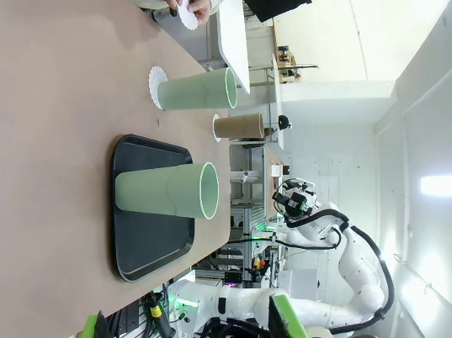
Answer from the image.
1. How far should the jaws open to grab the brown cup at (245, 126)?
2.9in, roughly.
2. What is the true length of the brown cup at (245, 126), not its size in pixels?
close to 6.5in
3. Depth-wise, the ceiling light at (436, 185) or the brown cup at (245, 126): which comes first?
The closer one is the brown cup.
